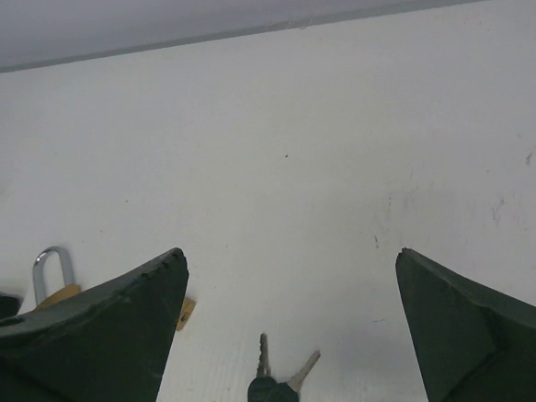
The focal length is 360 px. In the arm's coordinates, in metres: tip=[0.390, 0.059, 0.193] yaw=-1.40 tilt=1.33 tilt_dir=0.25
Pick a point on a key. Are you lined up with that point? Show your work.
Key: pixel (282, 400)
Where the gripper would land if lowered straight down: (356, 318)
Offset right in the picture ≈ -0.062 m
Offset up in the picture ≈ -0.062 m
Picture right, in the arm's axes = (cos(yaw), sin(yaw)) = (cos(-1.40), sin(-1.40)) = (0.170, -0.985)
Picture up, in the arm's axes = (-sin(yaw), cos(yaw)) = (0.985, 0.170)
Move = offset right * picture right + offset up * picture up = -0.062 * (0.170, -0.985) + (-0.062) * (0.985, 0.170) = (-0.072, 0.051) m
Goal = tip + move = (0.390, 0.059) + (-0.072, 0.051) = (0.318, 0.110) m
Distance to move = sqrt((-0.072)^2 + 0.051^2) = 0.088 m
Lined up (within 0.02 m)? 0.088 >= 0.02, so no
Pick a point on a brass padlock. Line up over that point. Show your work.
Brass padlock: pixel (41, 299)
Where the gripper would land if lowered straight down: (356, 318)
Offset right in the picture ≈ -0.362 m
Offset up in the picture ≈ 0.034 m
Picture right, in the arm's axes = (cos(yaw), sin(yaw)) = (cos(-1.40), sin(-1.40)) = (0.170, -0.985)
Picture up, in the arm's axes = (-sin(yaw), cos(yaw)) = (0.985, 0.170)
Move = offset right * picture right + offset up * picture up = -0.362 * (0.170, -0.985) + 0.034 * (0.985, 0.170) = (-0.028, 0.362) m
Goal = tip + move = (0.390, 0.059) + (-0.028, 0.362) = (0.362, 0.421) m
Distance to move = sqrt((-0.028)^2 + 0.362^2) = 0.363 m
Lined up before the move (within 0.02 m)? 0.363 >= 0.02, so no
